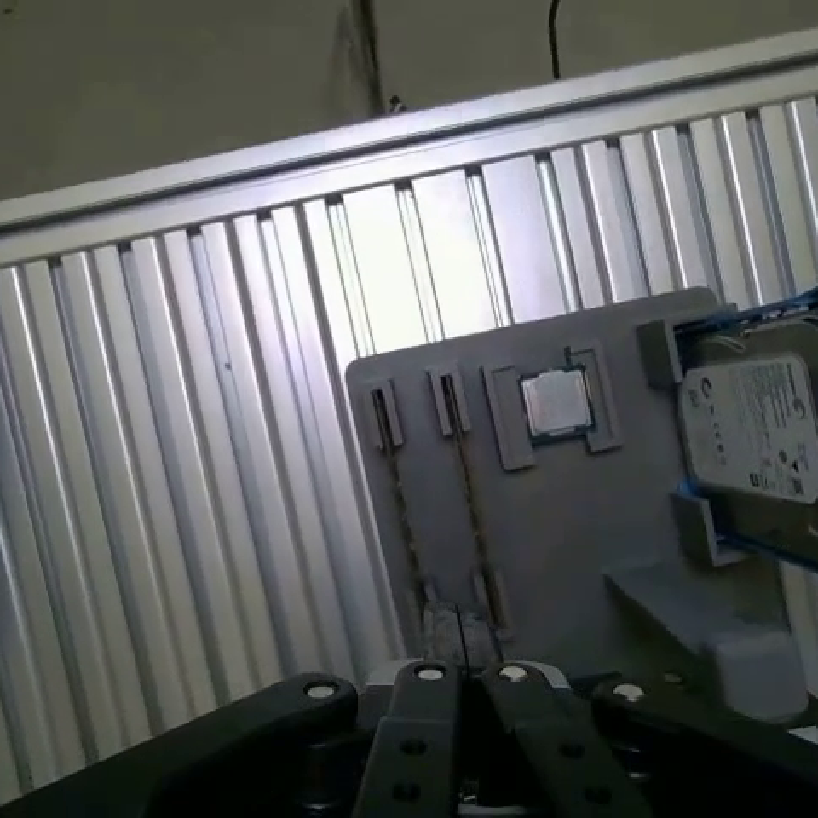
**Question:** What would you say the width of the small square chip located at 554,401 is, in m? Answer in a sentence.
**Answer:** The small square chip located at 554,401 is approximately 0.033 m in width.

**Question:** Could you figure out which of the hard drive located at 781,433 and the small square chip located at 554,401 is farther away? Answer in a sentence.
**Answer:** Out of the hard drive located at 781,433 and the small square chip located at 554,401, the one further from the camera is the small square chip.

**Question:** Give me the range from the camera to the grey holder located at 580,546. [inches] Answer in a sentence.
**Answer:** The distance between the lens and the grey holder located at 580,546 is 14.4 in.

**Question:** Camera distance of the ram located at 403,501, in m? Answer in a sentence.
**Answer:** The ram located at 403,501 lies at roughly 0.365 m from the camera.

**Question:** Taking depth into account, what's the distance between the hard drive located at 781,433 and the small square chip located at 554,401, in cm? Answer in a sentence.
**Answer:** Measured in 3D, the distance from the hard drive located at 781,433 to the small square chip located at 554,401 is 11.3 cm.

